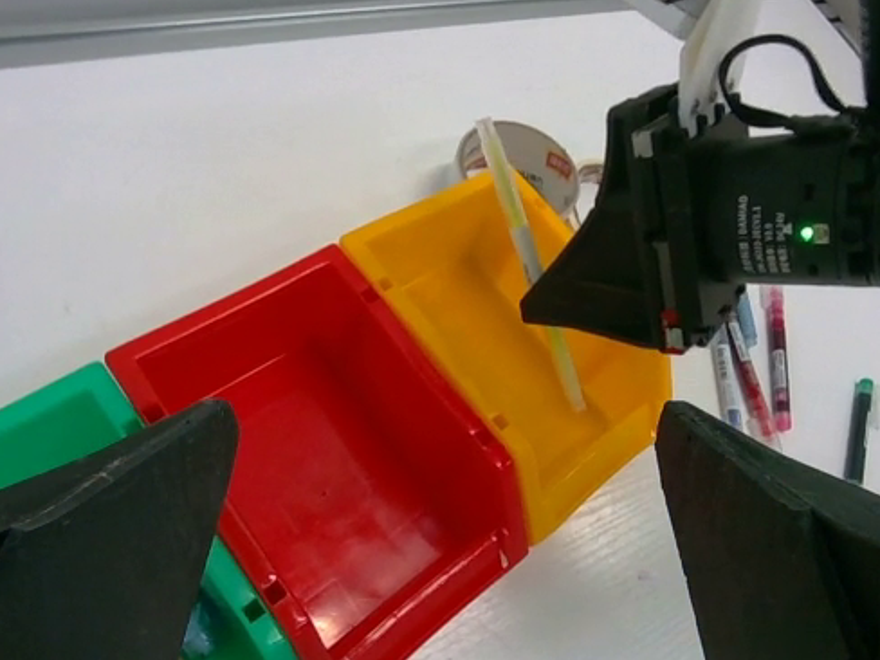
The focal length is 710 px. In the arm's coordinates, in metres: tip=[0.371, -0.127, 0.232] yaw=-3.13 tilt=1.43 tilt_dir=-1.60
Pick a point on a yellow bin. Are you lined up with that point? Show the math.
Yellow bin: at (439, 256)
Spot straight below the gripper: (333, 606)
Error right in the image ≈ 0.045 m
Error up in the image ≈ 0.209 m
Image right, in the arm's axes = (cos(yaw), sin(yaw)) = (cos(-3.13), sin(-3.13)) = (-1.000, -0.012)
Image up, in the arm's axes = (-sin(yaw), cos(yaw)) = (0.012, -1.000)
Move = error right × image right + error up × image up = 0.045 × (-1.000, -0.012) + 0.209 × (0.012, -1.000) = (-0.042, -0.210) m
New position = tip + move = (0.371, -0.127) + (-0.042, -0.210) = (0.329, -0.337) m
Length of the move = √((-0.042)² + (-0.210)²) = 0.214 m
Lined up (within 0.02 m)? 0.214 ≥ 0.02, so no
